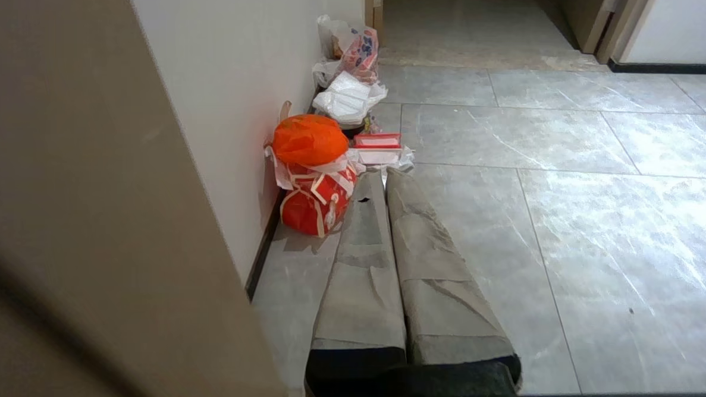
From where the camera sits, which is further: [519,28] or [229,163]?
[519,28]

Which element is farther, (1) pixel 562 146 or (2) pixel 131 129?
(1) pixel 562 146

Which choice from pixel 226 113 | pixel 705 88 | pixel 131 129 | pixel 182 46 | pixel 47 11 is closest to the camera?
pixel 47 11

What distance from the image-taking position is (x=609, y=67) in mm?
1864

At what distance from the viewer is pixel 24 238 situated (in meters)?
0.190

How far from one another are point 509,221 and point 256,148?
754 millimetres

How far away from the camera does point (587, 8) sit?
1990mm

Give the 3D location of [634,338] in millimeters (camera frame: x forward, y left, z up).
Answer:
(877, -639, -319)

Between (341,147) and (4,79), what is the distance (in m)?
0.837

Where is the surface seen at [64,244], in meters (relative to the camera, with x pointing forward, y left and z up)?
(0.212, 0.160, -0.026)

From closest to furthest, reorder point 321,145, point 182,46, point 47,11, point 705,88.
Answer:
point 47,11, point 182,46, point 321,145, point 705,88

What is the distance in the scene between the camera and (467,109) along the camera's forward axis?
1.612 meters

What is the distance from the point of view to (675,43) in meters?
1.716

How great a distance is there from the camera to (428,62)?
195.4 cm

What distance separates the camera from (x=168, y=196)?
320 mm

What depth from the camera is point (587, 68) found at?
186.6 cm

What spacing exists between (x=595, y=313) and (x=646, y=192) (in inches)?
21.52

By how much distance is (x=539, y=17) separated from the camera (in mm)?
2387

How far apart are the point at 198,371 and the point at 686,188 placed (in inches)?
59.05

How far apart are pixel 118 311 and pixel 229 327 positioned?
0.703ft

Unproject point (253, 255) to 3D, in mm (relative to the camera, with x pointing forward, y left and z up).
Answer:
(1002, 259, -149)

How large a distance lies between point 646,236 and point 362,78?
1.160 m

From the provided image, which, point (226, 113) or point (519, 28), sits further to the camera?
point (519, 28)
